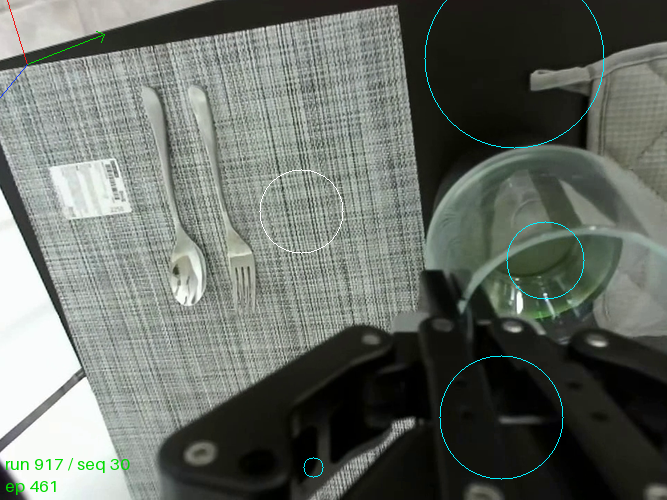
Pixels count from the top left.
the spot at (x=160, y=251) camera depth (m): 0.440
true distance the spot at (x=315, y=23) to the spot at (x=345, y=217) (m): 0.140
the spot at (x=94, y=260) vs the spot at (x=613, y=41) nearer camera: spot at (x=613, y=41)
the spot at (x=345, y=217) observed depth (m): 0.399
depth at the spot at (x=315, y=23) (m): 0.351
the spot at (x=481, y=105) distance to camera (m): 0.350
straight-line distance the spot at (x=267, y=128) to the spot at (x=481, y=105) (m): 0.157
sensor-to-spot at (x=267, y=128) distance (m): 0.385
